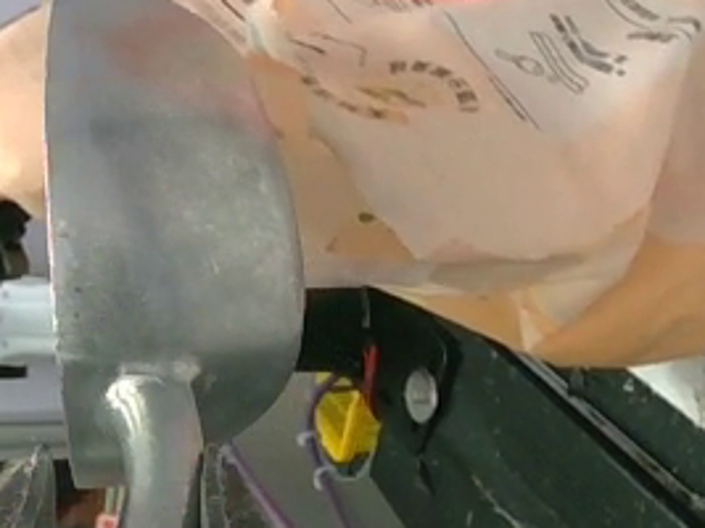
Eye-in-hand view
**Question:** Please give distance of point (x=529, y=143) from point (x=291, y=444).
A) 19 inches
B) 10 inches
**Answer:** A

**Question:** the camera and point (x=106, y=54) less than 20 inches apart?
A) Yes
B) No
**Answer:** A

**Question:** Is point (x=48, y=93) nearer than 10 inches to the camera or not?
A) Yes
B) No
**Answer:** A

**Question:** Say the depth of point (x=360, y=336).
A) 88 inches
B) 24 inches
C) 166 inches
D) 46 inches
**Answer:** B

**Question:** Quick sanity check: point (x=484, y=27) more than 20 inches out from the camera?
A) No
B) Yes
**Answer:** A

